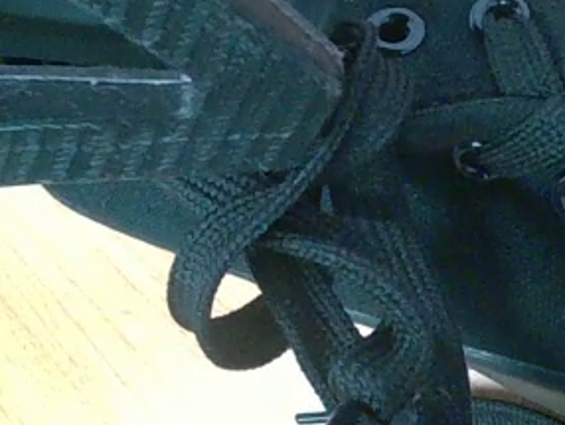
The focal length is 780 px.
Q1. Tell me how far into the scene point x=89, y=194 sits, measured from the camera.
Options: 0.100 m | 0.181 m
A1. 0.181 m

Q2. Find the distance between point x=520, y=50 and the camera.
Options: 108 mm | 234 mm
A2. 108 mm

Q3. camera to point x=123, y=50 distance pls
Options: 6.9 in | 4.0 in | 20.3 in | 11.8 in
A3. 4.0 in

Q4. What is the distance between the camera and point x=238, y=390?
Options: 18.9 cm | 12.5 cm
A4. 18.9 cm

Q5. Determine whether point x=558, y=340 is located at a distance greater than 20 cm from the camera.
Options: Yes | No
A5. No

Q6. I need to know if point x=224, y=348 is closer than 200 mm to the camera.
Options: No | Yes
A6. Yes

